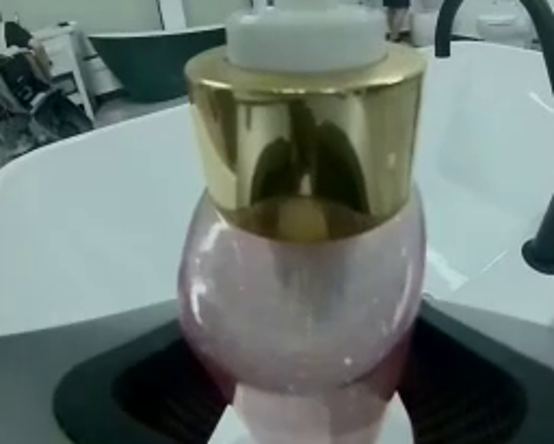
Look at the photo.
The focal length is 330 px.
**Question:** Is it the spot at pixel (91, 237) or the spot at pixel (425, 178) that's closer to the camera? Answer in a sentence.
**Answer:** The nearer one is the spot at pixel (91, 237).

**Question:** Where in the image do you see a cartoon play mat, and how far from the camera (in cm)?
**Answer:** There isn't a cartoon play mat in this view.

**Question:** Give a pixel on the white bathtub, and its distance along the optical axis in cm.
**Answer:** (66, 174), 64.5 centimetres

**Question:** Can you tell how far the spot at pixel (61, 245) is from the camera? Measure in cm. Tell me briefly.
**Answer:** Somewhere near 65.1 centimetres.

